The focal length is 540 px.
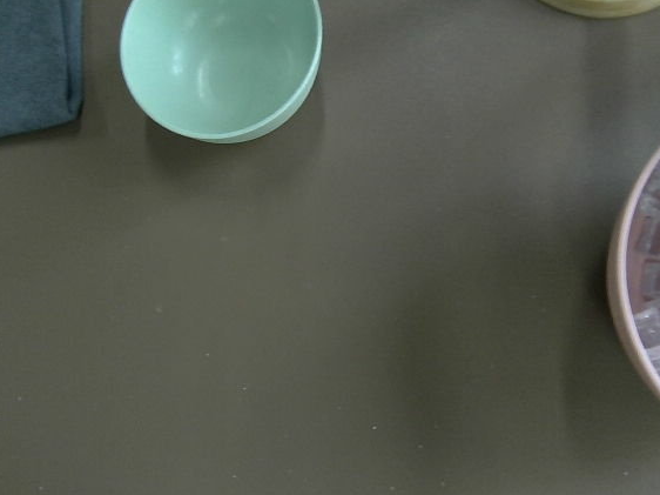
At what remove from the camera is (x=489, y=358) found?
0.35 metres

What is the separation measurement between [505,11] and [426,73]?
68 mm

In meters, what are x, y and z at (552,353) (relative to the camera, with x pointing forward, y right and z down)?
(0.340, 0.140, 0.067)

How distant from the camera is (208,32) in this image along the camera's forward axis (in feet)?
1.30

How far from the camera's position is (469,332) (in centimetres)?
35.0

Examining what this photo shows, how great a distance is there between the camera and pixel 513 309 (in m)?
0.35

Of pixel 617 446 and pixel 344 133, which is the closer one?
pixel 617 446

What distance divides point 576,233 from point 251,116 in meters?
0.23

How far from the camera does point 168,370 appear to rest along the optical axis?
1.251 feet

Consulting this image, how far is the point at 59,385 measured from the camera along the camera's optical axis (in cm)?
39.4

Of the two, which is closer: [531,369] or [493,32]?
[531,369]

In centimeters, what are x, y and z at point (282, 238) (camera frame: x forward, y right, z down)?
(38.1, -3.3, -0.7)

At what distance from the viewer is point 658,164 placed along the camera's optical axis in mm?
273

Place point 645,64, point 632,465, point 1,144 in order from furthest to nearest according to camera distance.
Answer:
point 1,144 → point 645,64 → point 632,465

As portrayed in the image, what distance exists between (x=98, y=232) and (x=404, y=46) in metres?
0.26

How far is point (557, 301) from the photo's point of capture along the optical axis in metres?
0.34

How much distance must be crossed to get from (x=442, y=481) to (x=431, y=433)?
0.03 m

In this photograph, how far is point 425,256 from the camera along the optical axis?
36.2 centimetres

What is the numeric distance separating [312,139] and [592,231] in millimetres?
196

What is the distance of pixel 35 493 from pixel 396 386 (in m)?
0.27

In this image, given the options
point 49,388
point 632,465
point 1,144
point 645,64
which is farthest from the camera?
point 1,144

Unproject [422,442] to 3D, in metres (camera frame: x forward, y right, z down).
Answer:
(0.346, 0.059, 0.125)

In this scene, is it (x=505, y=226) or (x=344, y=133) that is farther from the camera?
(x=344, y=133)
